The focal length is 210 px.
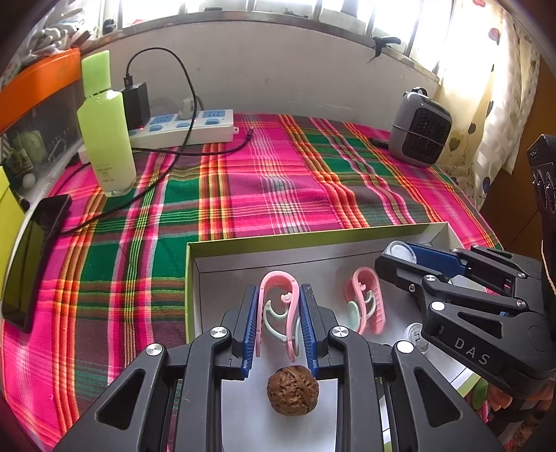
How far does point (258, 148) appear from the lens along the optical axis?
0.266 meters

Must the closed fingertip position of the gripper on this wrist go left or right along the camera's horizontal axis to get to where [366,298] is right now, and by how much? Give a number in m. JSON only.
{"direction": "right", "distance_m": 0.062}

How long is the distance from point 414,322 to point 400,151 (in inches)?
11.47

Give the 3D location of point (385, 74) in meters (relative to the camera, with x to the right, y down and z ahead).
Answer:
(0.273, -0.413, 0.377)

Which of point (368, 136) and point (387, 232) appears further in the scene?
point (368, 136)

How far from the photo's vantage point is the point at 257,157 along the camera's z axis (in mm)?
251

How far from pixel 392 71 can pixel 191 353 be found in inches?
25.54

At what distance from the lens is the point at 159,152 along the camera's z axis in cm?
22.6

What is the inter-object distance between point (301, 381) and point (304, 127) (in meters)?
0.365

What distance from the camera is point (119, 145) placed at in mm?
150

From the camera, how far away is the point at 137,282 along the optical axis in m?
0.131

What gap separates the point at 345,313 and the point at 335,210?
10.6 centimetres

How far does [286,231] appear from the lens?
0.181m

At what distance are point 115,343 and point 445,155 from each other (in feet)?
2.682

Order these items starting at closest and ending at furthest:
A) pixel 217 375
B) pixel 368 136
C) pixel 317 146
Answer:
1. pixel 217 375
2. pixel 317 146
3. pixel 368 136

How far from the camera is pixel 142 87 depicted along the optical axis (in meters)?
0.200

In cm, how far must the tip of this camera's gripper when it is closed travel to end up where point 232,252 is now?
3.8

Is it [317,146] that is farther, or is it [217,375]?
[317,146]

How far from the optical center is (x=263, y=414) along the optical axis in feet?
0.300

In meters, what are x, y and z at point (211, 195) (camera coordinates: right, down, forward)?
(-0.063, -0.038, 0.194)

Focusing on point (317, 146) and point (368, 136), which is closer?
point (317, 146)

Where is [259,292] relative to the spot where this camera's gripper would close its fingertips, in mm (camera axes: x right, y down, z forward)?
(-10, -4, -14)

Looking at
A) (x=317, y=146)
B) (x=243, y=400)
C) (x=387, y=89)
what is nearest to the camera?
(x=243, y=400)

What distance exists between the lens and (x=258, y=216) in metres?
0.186

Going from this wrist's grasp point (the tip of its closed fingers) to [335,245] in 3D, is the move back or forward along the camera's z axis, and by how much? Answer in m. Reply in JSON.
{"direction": "forward", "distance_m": 0.022}

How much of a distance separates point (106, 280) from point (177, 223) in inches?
3.12

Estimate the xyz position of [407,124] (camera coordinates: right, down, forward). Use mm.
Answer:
(211, -182, 269)
